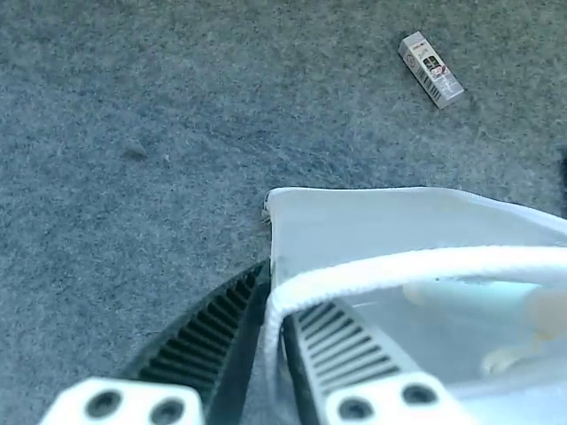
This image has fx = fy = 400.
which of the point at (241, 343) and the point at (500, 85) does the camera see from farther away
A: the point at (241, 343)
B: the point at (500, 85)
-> B: the point at (500, 85)
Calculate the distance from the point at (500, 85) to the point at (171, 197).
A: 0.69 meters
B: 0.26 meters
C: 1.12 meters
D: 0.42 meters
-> B: 0.26 meters
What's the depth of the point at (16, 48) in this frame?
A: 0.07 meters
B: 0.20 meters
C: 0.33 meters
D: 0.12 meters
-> C: 0.33 meters
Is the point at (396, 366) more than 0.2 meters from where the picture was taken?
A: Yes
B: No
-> B: No
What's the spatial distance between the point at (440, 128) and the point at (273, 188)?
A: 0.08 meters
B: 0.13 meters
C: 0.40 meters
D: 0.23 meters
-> B: 0.13 meters
